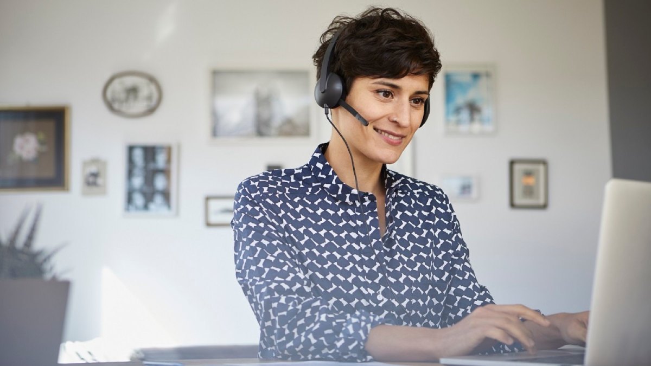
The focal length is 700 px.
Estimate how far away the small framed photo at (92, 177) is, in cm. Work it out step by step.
Edges: (94, 158), (94, 195)
Physical size ≈ 24.3 cm
Size in the image = 195 - 158 = 37 px
Distance from the camera = focal length * physical size / size in the image = 700 * 24.3 / 37 = 459.7 cm
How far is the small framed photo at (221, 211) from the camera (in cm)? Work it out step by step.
Edges: (219, 195), (219, 226)
Physical size ≈ 20.3 cm
Size in the image = 226 - 195 = 31 px
Distance from the camera = focal length * physical size / size in the image = 700 * 20.3 / 31 = 458.4 cm
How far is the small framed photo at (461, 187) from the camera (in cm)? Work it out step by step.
Edges: (440, 186), (478, 186)
Physical size ≈ 25.5 cm
Size in the image = 478 - 440 = 38 px
Distance from the camera = focal length * physical size / size in the image = 700 * 25.5 / 38 = 469.7 cm
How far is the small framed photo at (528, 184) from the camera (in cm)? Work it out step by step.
Edges: (528, 158), (528, 209)
Physical size ≈ 33.9 cm
Size in the image = 209 - 158 = 51 px
Distance from the camera = focal length * physical size / size in the image = 700 * 33.9 / 51 = 465.3 cm
